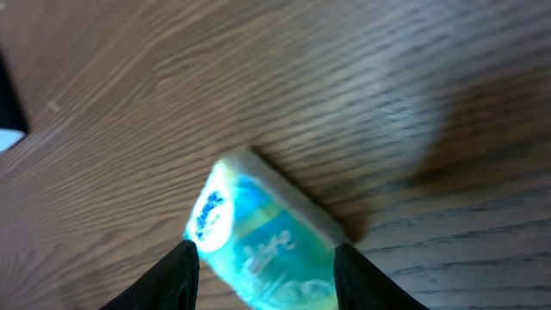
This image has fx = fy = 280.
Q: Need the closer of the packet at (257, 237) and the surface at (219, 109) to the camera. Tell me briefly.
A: The packet at (257, 237), it seems.
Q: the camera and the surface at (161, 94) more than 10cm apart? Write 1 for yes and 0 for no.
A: 1
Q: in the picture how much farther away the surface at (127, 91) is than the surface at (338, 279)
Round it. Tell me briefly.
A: 9cm, approximately.
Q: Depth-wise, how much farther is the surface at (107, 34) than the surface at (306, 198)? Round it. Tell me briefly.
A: That's about 5cm.
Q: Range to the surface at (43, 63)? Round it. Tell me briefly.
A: The camera is 23cm from the surface at (43, 63).
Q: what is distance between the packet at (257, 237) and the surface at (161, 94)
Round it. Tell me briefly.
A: Estimated: 11cm.
